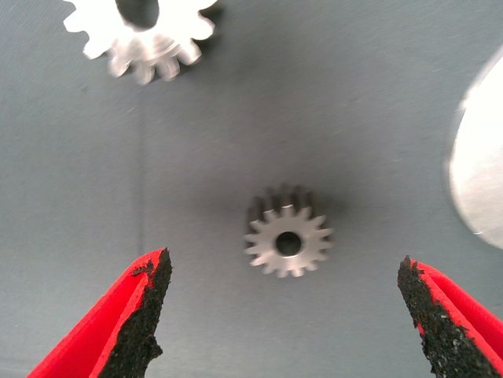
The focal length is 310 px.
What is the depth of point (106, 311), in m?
0.071
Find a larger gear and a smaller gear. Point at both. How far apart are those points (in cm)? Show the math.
Larger gear: at (94, 20), depth ≈ 10.3 cm
Smaller gear: at (288, 241), depth ≈ 15.6 cm
Offset across the image ≈ 10.9 cm
Depth offset = 15.6 − 10.3 = 5.3 cm
Total distance = √(offset across the image² + depth offset²) = √(10.9² + 5.3²) = 12.1 cm
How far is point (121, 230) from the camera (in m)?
0.178
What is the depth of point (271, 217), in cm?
14.3
